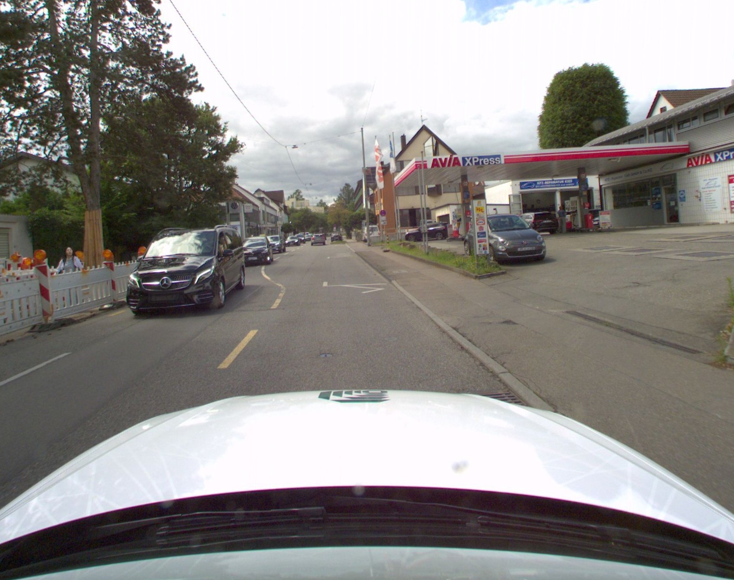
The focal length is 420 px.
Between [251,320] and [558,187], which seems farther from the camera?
[558,187]

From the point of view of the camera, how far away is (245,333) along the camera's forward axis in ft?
22.7

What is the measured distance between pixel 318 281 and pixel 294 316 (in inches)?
232

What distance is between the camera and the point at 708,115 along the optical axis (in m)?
21.2

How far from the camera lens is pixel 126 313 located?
9.53m

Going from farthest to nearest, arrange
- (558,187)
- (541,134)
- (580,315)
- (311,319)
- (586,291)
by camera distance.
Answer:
(541,134) > (558,187) > (586,291) > (311,319) > (580,315)

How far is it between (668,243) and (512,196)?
28.2 metres

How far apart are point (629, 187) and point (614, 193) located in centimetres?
109

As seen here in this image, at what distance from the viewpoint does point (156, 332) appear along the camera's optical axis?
7.29 m

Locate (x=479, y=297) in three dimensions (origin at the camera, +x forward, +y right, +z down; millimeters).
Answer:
(9292, 2376, 125)

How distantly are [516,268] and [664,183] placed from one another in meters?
18.4

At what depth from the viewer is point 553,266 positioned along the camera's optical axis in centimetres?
1187

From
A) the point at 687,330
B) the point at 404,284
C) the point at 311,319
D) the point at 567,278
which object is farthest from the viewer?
the point at 404,284

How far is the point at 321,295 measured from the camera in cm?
1053

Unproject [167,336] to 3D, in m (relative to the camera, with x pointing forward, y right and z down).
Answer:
(6.83, -3.24, 0.73)

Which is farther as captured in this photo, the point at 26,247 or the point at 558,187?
the point at 558,187

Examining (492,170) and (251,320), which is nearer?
(251,320)

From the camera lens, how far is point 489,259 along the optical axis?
40.5 ft

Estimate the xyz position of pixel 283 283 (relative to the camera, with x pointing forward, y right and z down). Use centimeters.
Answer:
(1349, -273, -22)

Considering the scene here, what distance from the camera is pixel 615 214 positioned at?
28934 mm

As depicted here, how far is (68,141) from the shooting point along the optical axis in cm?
1903

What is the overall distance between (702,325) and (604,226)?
832 inches

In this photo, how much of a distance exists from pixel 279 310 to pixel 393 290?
347 cm
